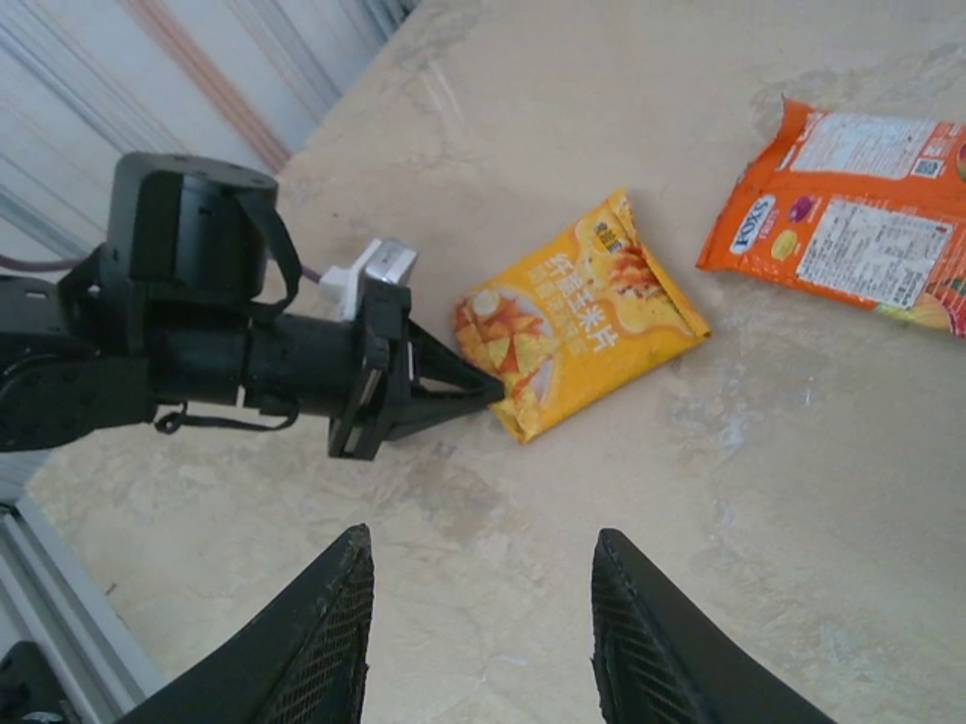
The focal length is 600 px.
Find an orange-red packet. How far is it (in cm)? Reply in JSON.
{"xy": [853, 227], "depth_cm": 32.6}
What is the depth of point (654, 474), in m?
0.328
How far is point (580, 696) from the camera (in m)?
0.289
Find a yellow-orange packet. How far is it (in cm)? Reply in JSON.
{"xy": [581, 317], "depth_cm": 37.4}
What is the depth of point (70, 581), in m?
0.475
